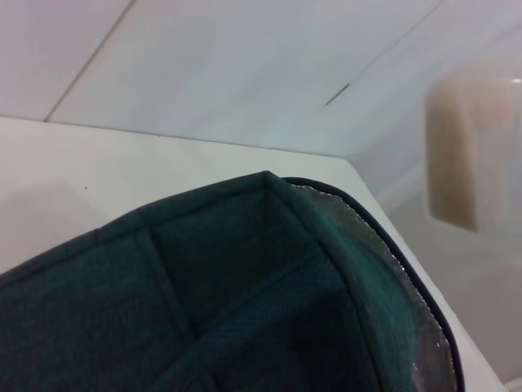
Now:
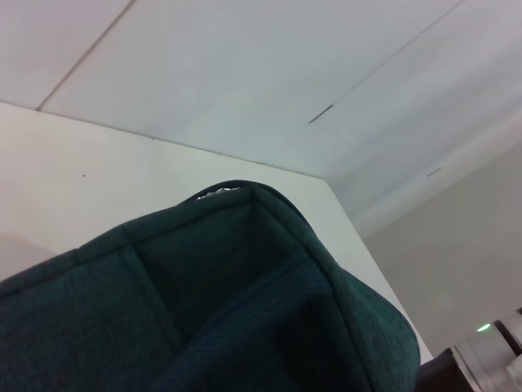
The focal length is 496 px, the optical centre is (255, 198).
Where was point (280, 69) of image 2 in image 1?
[288, 55]
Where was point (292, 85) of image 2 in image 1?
[301, 70]
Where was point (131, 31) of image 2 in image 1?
[130, 34]
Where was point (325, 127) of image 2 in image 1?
[339, 108]
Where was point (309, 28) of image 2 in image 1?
[315, 12]
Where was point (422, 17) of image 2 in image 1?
out of view
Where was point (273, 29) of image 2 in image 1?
[277, 17]
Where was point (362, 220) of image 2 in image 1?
[385, 193]
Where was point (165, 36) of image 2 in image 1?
[165, 35]
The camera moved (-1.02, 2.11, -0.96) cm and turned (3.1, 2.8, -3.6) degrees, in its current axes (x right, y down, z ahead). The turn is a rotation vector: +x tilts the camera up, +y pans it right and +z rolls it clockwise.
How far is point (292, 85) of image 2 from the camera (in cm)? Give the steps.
Match in image 1: (301, 70)
Lens distortion: small
Without the rotation = (301, 70) rotated by (-3.1, -2.8, 3.6) degrees = (283, 101)
Parallax in y = 101 - 85 = 16 px
Pixels from centre = 101 - 198 = -97 px
Depth = (focal length * move down - pixels from centre * move ahead) / parallax = (496 * 2.11 - (-97) * (-0.96)) / 16 = (1046.56 - 93.12) / 16 = 953.44 / 16 = 59.6 cm
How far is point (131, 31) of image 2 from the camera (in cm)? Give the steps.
Match in image 1: (130, 34)
Lens distortion: small
Without the rotation = (130, 34) rotated by (-3.1, -2.8, 3.6) degrees = (116, 53)
Parallax in y = 53 - 31 = 22 px
Pixels from centre = 53 - 198 = -145 px
Depth = (focal length * move down - pixels from centre * move ahead) / parallax = (496 * 2.11 - (-145) * (-0.96)) / 22 = (1046.56 - 139.2) / 22 = 907.36 / 22 = 41.2 cm
